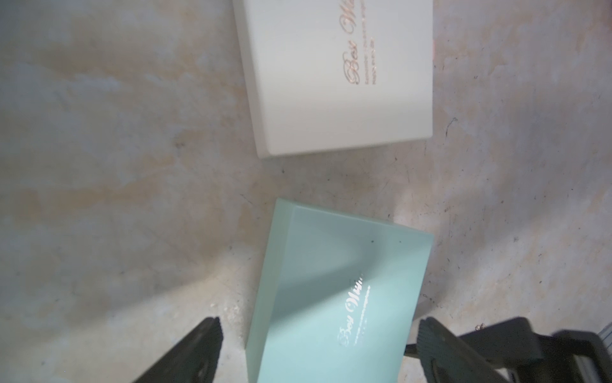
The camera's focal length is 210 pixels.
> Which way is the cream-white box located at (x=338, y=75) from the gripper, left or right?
right
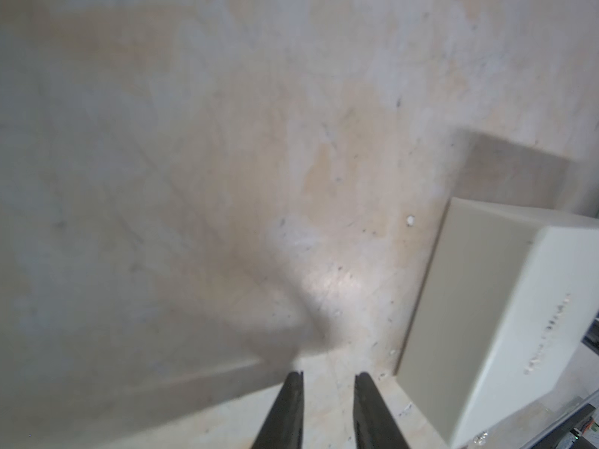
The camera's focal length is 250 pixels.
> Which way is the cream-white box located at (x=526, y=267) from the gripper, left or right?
right
